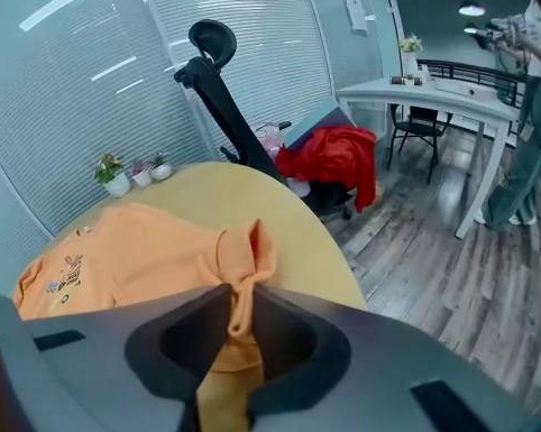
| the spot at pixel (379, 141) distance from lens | 185 cm |
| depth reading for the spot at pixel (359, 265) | 90 cm |
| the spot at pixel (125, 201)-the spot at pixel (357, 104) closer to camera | the spot at pixel (125, 201) |
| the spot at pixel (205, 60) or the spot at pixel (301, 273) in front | the spot at pixel (301, 273) |
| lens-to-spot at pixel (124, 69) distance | 42 cm |
